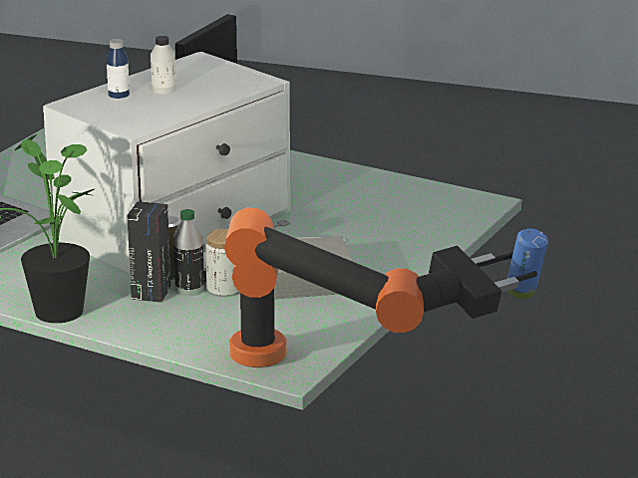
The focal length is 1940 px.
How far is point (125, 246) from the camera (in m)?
4.277
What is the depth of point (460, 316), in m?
5.889
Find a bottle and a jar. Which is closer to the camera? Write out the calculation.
Bottle: at (118, 70), depth: about 433.6 cm
Jar: at (527, 261), depth: about 379.0 cm
Depths: 379.0 < 433.6
Closer: jar
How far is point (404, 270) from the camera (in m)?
3.706
